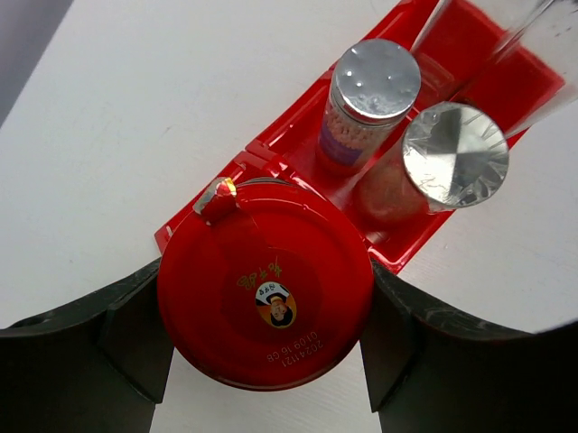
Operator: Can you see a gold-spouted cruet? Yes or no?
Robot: no
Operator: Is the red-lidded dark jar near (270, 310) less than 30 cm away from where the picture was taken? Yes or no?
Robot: yes
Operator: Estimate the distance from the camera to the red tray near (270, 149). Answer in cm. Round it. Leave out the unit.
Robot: 34
